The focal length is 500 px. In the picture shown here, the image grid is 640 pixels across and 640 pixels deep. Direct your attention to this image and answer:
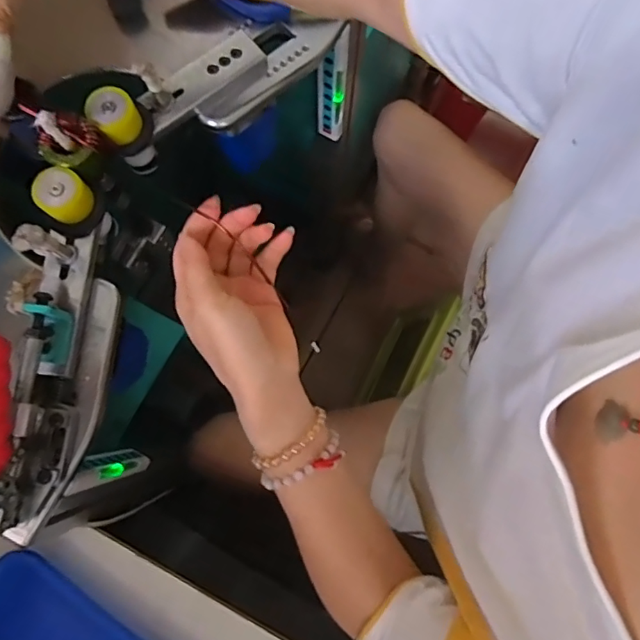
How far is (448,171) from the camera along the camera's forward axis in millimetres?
717

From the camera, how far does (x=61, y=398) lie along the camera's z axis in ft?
1.219

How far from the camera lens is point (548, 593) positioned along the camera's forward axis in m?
0.244

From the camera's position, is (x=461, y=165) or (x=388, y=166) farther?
(x=388, y=166)

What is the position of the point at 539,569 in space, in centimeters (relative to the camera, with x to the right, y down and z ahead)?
(11.2, 12.7, 25.5)

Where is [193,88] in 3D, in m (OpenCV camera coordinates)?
(-0.105, -0.192, 0.418)

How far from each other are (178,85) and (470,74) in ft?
0.790

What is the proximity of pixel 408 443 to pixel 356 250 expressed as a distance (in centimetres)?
62.9

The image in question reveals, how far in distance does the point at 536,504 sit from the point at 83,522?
0.399 meters

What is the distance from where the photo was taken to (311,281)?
1190 millimetres

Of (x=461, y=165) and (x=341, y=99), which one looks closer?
(x=341, y=99)

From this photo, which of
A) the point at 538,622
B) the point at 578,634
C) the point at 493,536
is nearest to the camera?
the point at 578,634

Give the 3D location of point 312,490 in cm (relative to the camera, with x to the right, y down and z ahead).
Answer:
(-0.6, 12.4, 36.5)

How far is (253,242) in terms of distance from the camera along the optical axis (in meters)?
0.364

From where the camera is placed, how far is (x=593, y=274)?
0.261 m

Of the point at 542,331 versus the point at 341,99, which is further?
the point at 341,99

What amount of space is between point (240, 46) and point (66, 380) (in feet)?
1.007

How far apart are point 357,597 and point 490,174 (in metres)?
0.546

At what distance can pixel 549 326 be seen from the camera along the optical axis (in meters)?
0.303

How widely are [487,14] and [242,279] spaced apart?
0.739 feet

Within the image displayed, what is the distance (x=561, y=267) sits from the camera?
0.295 meters

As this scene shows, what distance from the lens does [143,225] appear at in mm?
558

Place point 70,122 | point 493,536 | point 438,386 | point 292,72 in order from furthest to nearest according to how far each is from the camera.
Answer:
point 438,386, point 292,72, point 70,122, point 493,536
